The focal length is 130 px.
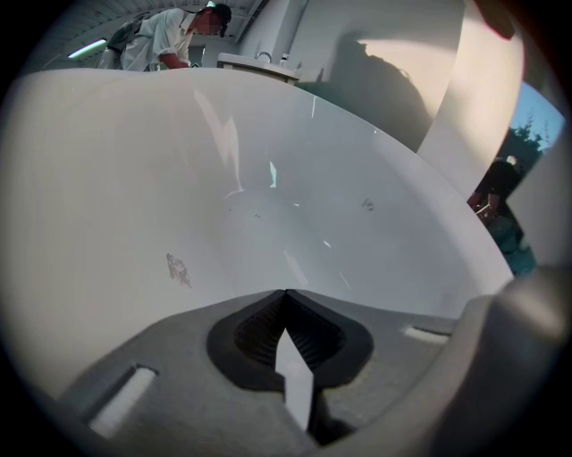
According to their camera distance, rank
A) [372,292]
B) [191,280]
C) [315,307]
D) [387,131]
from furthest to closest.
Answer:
[387,131] → [372,292] → [191,280] → [315,307]

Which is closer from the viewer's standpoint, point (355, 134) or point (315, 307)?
point (315, 307)

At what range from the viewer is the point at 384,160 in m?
0.341

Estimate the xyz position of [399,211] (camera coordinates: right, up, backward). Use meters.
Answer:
(0.336, 0.043, -0.328)

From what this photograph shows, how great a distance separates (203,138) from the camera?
391mm

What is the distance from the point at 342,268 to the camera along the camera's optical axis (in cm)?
43.0

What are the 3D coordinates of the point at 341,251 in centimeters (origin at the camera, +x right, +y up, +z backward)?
(20.0, -9.1, -45.4)

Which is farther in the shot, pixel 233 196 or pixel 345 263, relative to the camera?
pixel 233 196

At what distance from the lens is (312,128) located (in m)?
0.502

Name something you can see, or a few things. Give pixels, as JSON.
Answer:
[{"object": "person", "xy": [171, 37]}]

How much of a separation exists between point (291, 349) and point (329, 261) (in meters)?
0.295

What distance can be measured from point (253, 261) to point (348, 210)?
36.9 cm

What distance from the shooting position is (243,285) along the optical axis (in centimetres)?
36.4

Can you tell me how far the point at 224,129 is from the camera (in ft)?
1.445

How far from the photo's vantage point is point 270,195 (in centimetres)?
61.9

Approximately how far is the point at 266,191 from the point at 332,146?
348mm

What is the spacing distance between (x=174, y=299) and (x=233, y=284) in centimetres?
24.9

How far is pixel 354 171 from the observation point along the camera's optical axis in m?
0.421
